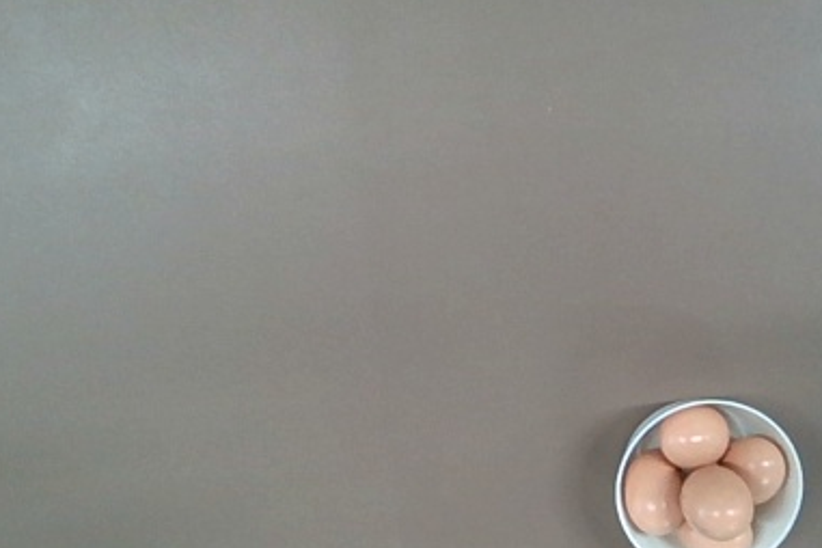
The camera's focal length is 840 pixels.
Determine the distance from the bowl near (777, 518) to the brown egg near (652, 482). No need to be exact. 3 in.
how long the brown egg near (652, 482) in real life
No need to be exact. 2 in.
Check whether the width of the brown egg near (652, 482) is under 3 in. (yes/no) Yes.
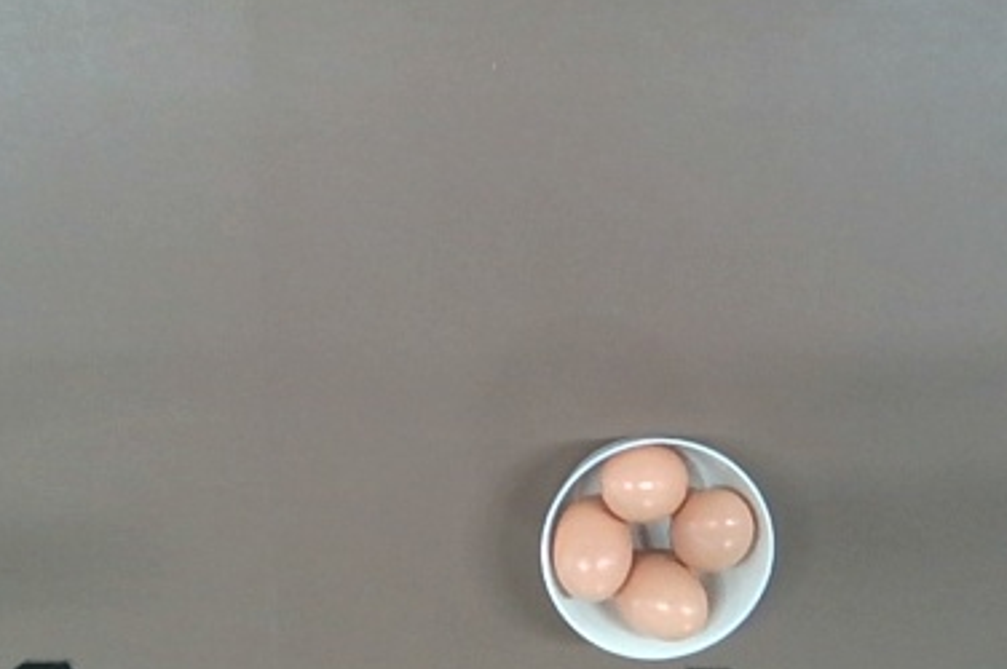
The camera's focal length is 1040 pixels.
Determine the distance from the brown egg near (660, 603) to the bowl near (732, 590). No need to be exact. 2 in.
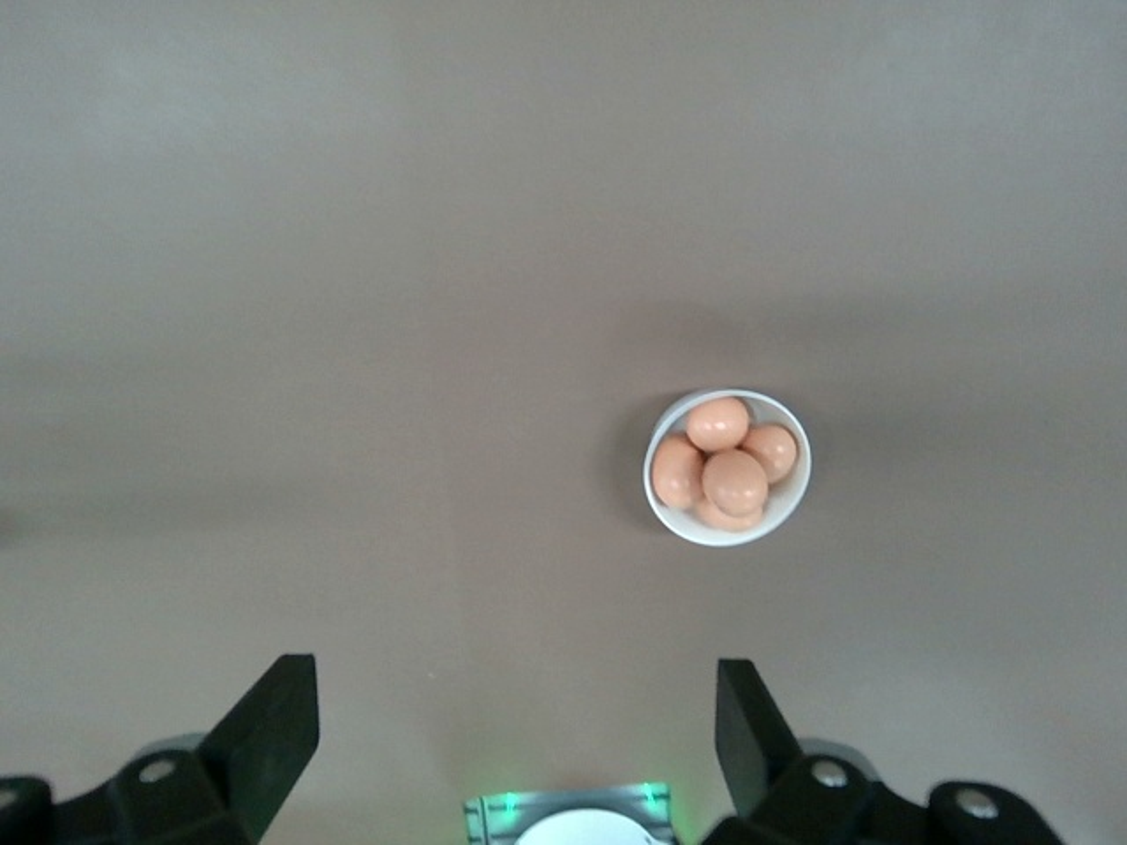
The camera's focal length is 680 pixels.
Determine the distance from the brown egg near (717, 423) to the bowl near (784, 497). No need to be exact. 3 in.
